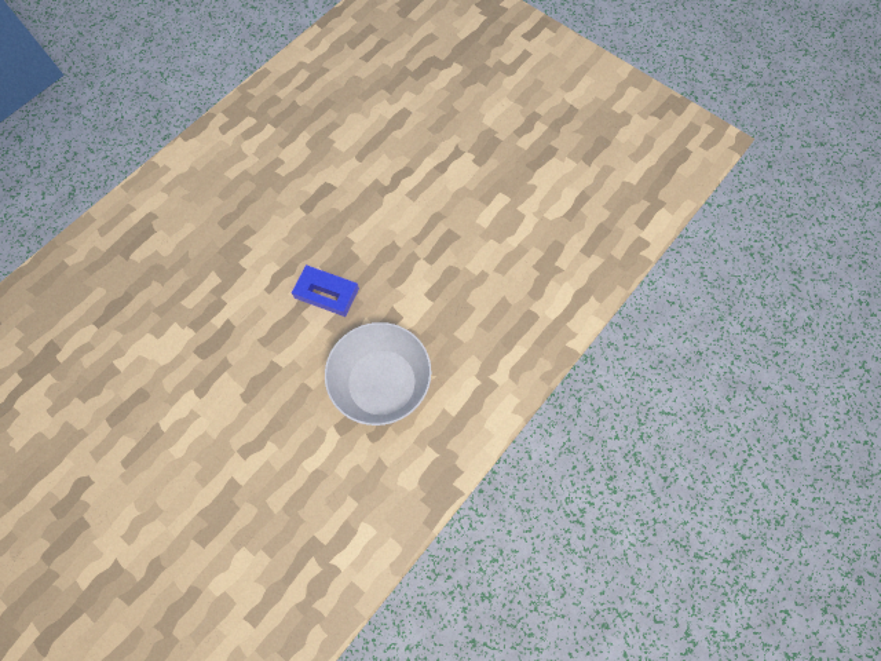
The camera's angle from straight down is 20 deg.
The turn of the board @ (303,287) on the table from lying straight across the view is 21 deg.
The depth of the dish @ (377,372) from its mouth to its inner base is 3.7 centimeters.
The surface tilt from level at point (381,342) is 64 deg.
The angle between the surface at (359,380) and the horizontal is 0 deg.
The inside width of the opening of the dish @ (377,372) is 10.1 centimeters.
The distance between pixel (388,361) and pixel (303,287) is 12.5 centimeters.
